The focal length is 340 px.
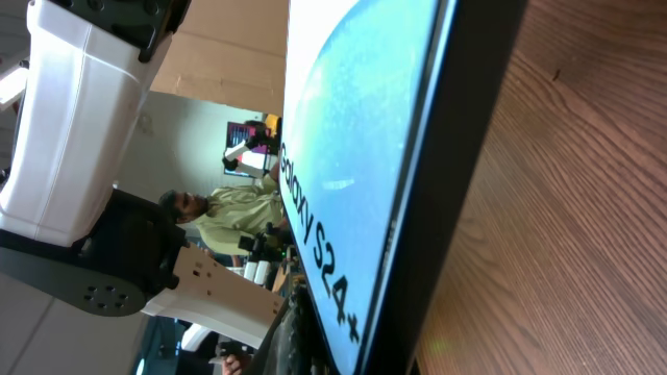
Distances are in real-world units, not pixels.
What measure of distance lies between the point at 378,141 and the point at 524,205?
323mm

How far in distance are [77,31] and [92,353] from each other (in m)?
3.878

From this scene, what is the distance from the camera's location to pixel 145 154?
3.389m

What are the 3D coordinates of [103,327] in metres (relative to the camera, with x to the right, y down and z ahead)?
(-2.166, 1.356, 3.193)

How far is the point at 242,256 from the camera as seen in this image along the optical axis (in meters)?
1.784

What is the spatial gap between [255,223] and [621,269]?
5.666 ft

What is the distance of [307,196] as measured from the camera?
0.071 m

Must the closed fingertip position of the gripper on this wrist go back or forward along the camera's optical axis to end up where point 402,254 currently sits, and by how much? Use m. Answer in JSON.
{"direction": "back", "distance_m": 0.058}

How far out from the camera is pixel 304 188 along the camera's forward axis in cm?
7.4

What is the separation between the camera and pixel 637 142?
227 mm

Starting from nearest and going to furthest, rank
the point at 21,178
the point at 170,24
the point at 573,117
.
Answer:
the point at 170,24
the point at 21,178
the point at 573,117

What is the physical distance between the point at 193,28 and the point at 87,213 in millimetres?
610

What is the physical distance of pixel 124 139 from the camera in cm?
22.9

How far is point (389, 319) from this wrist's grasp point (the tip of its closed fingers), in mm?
57

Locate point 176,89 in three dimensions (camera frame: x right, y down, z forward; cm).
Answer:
(-34.5, -21.6, 75.4)

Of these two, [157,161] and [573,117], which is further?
[157,161]

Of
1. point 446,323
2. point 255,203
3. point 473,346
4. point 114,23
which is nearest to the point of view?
point 114,23

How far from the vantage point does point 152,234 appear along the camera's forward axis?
0.313m

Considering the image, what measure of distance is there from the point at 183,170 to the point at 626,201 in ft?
12.048

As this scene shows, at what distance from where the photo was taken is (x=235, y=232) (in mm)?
1805

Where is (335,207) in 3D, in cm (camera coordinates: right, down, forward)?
(0.1, 0.4, 5.5)

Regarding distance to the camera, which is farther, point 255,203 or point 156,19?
point 255,203

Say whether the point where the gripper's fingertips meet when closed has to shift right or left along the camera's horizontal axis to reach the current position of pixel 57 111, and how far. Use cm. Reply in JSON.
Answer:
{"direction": "left", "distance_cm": 16.6}

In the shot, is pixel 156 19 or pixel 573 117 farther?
pixel 573 117

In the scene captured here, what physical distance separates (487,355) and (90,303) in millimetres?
368

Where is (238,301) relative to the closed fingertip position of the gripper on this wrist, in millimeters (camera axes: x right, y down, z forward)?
(-98, 88, 263)

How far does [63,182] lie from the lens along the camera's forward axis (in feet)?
0.756
